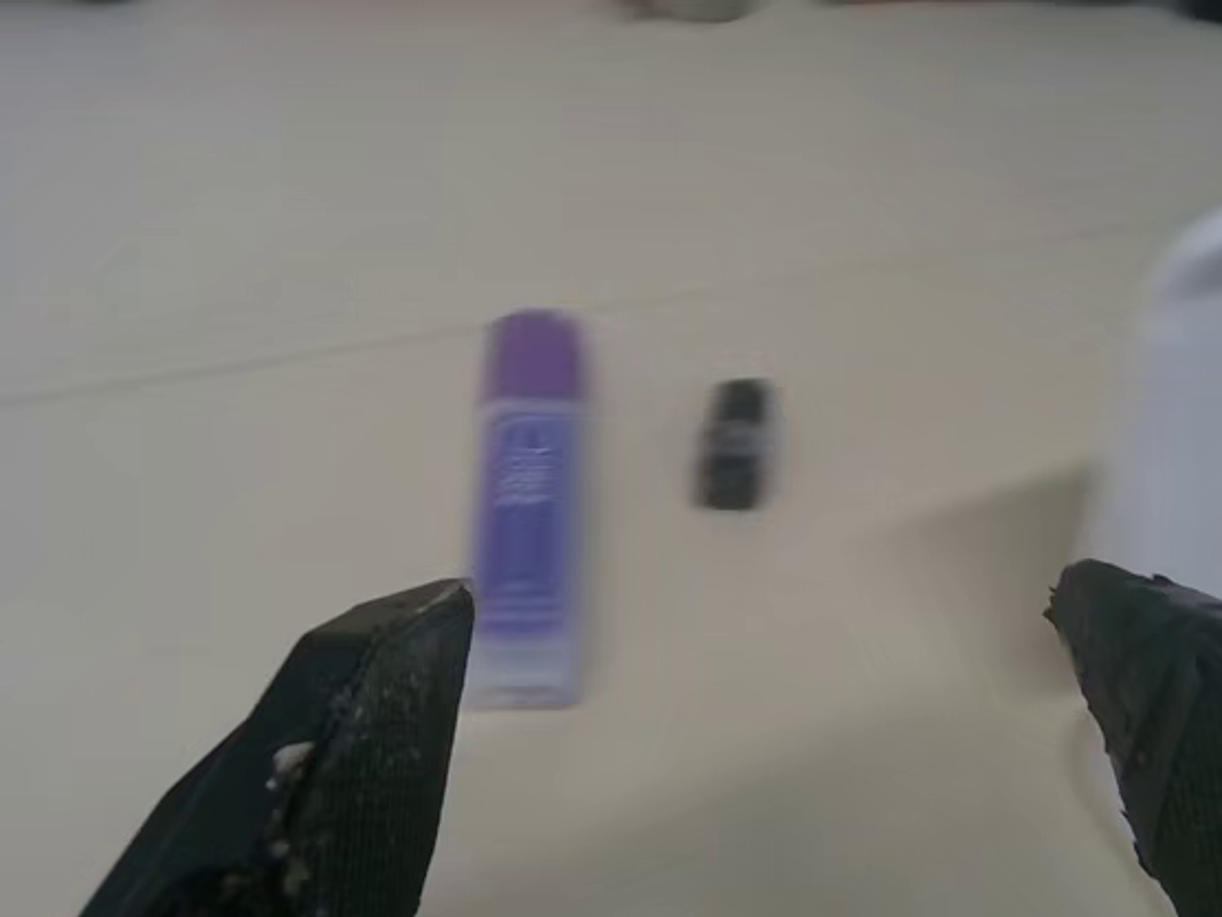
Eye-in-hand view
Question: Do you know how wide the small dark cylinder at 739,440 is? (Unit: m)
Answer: 0.017 meters.

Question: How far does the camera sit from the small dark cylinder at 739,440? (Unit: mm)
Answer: 216 millimeters.

